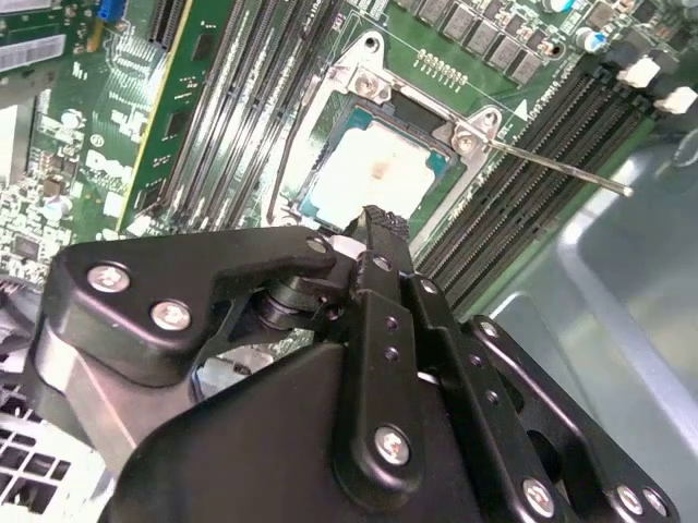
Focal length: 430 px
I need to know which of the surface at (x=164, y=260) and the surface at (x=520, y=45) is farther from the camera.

The surface at (x=520, y=45).

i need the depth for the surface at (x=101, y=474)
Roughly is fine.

About 24 centimetres.

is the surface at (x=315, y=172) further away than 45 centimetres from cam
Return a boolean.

False

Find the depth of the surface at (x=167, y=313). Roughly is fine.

About 7 centimetres.

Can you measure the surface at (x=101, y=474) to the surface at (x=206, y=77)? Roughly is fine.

About 22 centimetres.

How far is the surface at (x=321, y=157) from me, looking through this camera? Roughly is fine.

About 18 centimetres.

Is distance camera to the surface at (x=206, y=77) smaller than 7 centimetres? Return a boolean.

False

